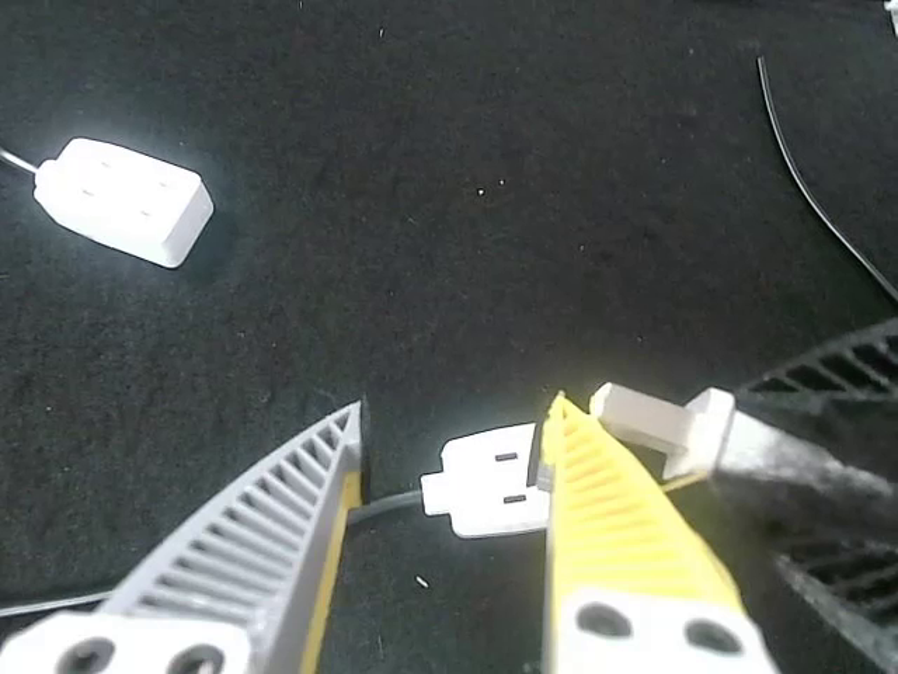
1. Can you tell whether the white plug at (145, 207) is broader than 70mm? (Y/N)
N
2. Give me the depth of the white plug at (145, 207). Report lengths in millimetres. Tell me briefly.
Seen from the camera, the white plug at (145, 207) lies at a depth of 204mm.
3. Whats the length of the white plug at (145, 207)
Report lengths in millimetres. Tell me briefly.
In real life, the white plug at (145, 207) is about 55mm long.
